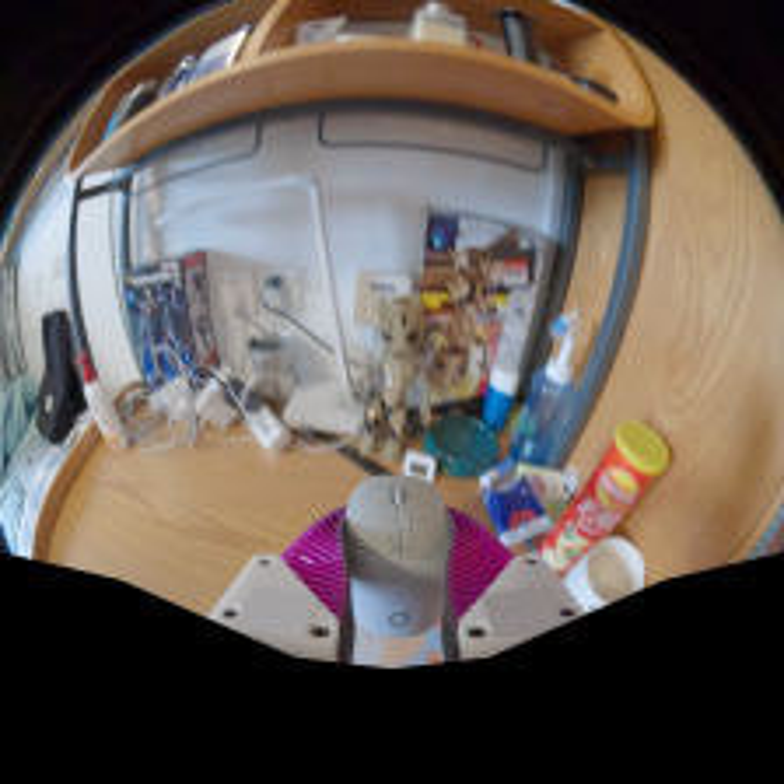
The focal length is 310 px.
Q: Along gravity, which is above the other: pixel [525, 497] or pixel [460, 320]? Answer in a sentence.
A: Of pixel [525, 497] and pixel [460, 320], pixel [460, 320] is higher.
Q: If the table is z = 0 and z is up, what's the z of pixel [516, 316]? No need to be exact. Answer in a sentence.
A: Relative to the table, the height of pixel [516, 316] is 21 centimeters.
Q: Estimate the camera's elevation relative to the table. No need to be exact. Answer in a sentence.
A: The lens's height over the table is 35 centimeters.
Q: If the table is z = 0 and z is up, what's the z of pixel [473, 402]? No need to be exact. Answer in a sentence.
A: Relative to the table, the height of pixel [473, 402] is 4 centimeters.
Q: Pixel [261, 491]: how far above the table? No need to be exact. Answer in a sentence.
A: Measured up from the table, pixel [261, 491] is at 0 centimeters.
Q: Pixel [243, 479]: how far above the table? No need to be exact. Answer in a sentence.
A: Pixel [243, 479] is 0 centimeters above the table.
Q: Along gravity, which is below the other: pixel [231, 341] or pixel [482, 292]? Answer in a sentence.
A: Of pixel [231, 341] and pixel [482, 292], pixel [231, 341] is lower.
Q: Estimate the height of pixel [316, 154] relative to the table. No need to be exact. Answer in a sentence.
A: Pixel [316, 154] is 46 centimeters above the table.
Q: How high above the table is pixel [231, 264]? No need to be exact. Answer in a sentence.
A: Relative to the table, the height of pixel [231, 264] is 26 centimeters.
